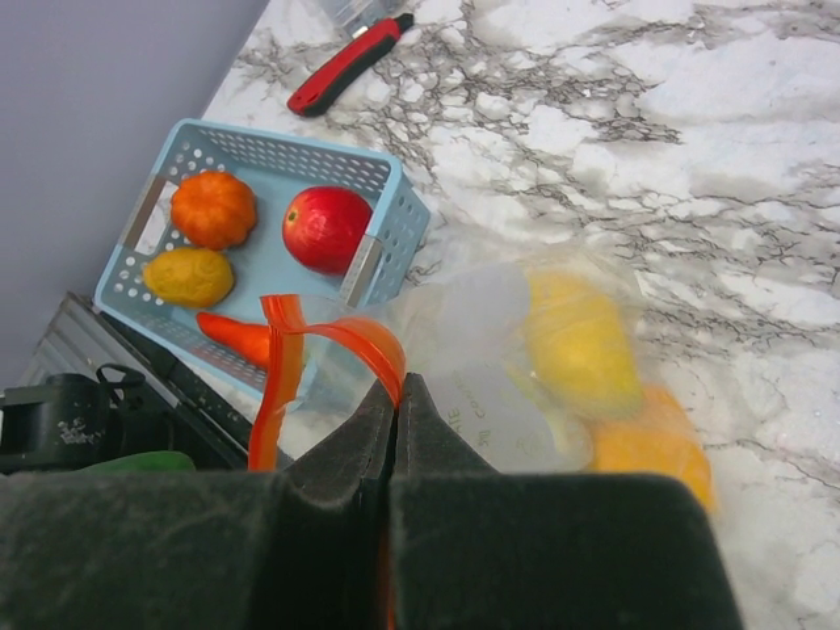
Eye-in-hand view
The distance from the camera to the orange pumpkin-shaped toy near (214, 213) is 50.2 cm.
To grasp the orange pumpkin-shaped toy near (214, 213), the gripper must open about 7.8 cm.
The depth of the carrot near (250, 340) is 46.3 cm.
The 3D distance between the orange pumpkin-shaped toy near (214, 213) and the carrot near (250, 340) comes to 13.8 cm.
